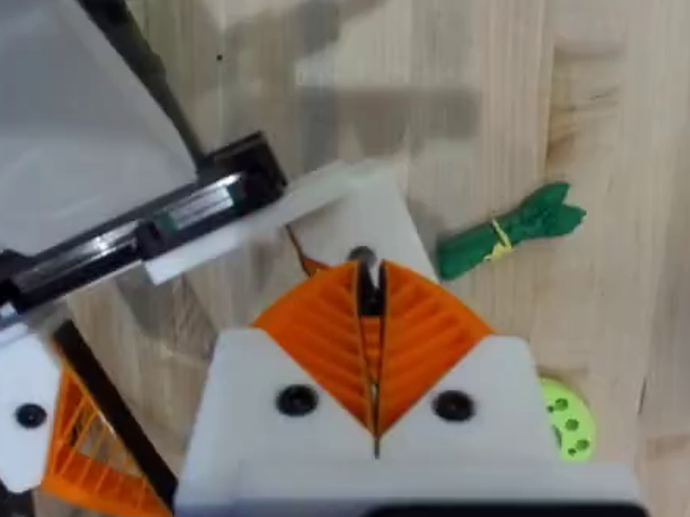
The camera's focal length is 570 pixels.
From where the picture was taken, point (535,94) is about 14 in away.
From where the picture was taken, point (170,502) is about 9 in away.
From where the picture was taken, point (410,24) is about 14 in away.
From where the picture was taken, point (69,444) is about 9 in away.
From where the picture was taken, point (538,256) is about 15 in away.
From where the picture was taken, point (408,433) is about 5 in away.
